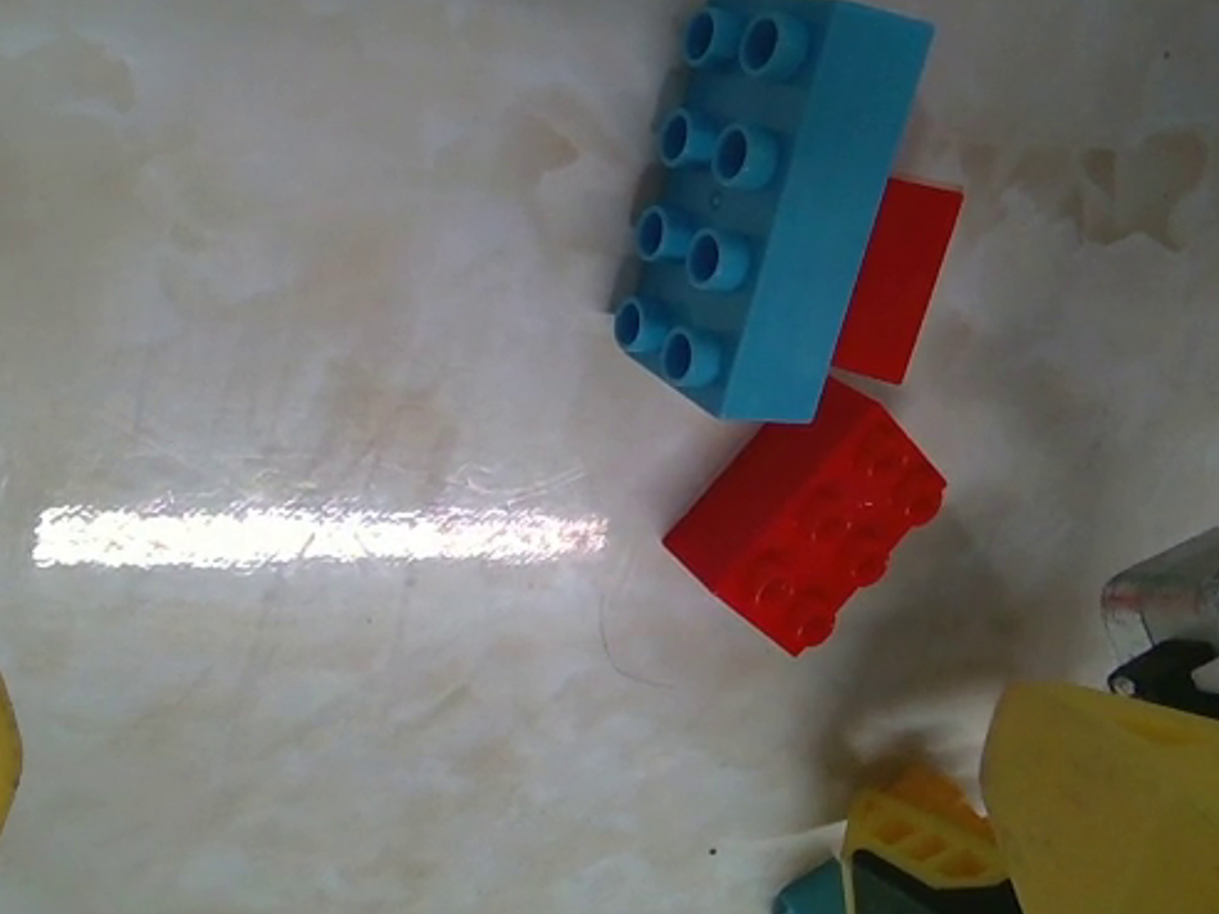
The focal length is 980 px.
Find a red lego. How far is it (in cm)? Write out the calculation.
Pixel: (799, 521)
Endpoints: (729, 606), (892, 420)
Size in pixels = sqrt((892 - 729)**2 + (606 - 420)**2) = 247 px
Actual size ~ 4.7 cm
Depth = focal length * actual size / size in pixels = 980 * 4.7 / 247 = 18.6 cm
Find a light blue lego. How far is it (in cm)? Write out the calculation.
Pixel: (776, 147)
Endpoints: (695, 399), (819, 2)
Size in pixels = sqrt((819 - 695)**2 + (399 - 2)**2) = 416 px
Actual size ~ 6.1 cm
Depth = focal length * actual size / size in pixels = 980 * 6.1 / 416 = 14.4 cm
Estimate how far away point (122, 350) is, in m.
0.14
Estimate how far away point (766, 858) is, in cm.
25.4
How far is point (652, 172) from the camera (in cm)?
16.8
